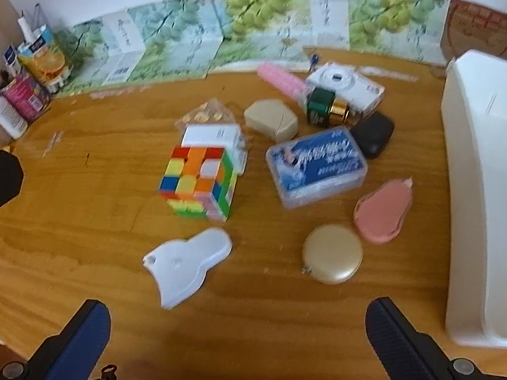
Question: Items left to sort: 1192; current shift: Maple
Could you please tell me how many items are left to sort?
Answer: There are 1192 items left to sort.

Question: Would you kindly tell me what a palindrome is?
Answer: A palindrome is a word or phrase that reads the same forwards and backwards, such as "level".

Question: The white flat scraper near (187, 267) — real length? [inches] Use a full sentence.
Answer: The span of the white flat scraper near (187, 267) along its longest direction is 3.3 inches.

Question: i need the depth for the white flat scraper near (187, 267)
[inches] Use a full sentence.
Answer: Seen from the camera, the white flat scraper near (187, 267) lies at a depth of 11.3 inches.

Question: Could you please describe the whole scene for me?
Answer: A wooden surface holds an assortment of small items, including a colourful puzzle cube, a blue and clear plastic box, a round beige object and a flat white plastic piece. Fruit-patterned material runs along the back, with bottles at the left and a white container at the right. Two dark gripper fingers show at the bottom edge.

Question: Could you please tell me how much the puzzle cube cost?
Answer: Sorry, I can't tell its price.

